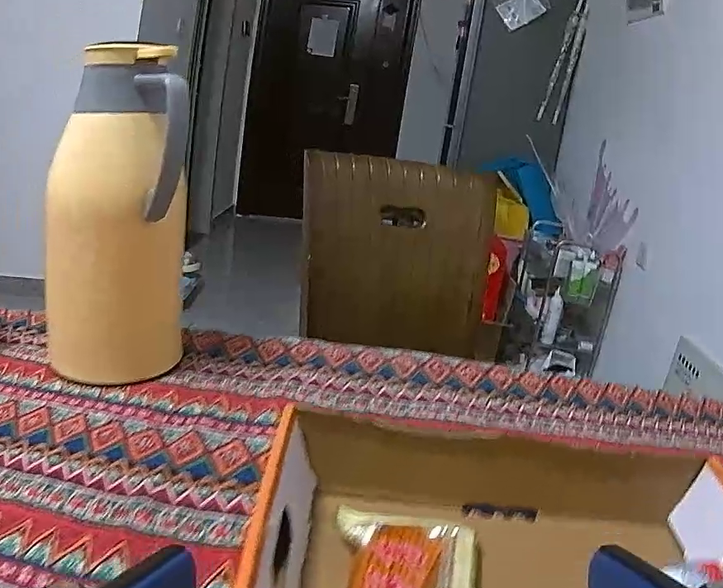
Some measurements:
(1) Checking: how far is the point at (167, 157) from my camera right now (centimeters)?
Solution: 48.0 centimeters.
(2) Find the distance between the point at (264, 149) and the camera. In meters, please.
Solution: 4.763 meters.
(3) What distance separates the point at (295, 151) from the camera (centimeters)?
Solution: 478.0 centimeters.
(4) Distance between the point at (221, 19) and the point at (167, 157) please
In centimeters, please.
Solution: 374.8 centimeters.
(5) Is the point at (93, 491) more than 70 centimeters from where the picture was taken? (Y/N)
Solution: N.
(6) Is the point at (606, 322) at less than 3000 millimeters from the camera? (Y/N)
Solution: Y.
